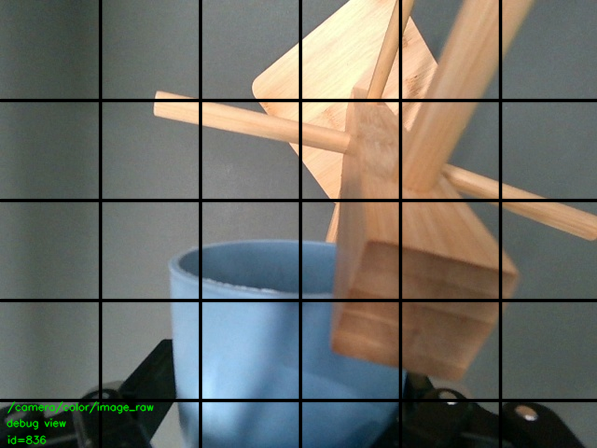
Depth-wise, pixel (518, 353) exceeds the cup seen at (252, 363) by three hundred eighty-three millimetres.
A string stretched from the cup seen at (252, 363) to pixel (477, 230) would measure sixty millimetres.
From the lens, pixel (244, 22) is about three hundred fifty-two millimetres away.
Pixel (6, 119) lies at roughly four hundred twenty-six millimetres from the camera.
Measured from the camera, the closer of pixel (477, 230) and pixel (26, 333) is pixel (477, 230).
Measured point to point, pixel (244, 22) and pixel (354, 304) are three hundred sixty-five millimetres apart.
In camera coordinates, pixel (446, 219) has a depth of sixty-nine millimetres.
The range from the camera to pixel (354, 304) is sixty-two millimetres.
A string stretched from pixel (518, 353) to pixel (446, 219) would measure five hundred nine millimetres.
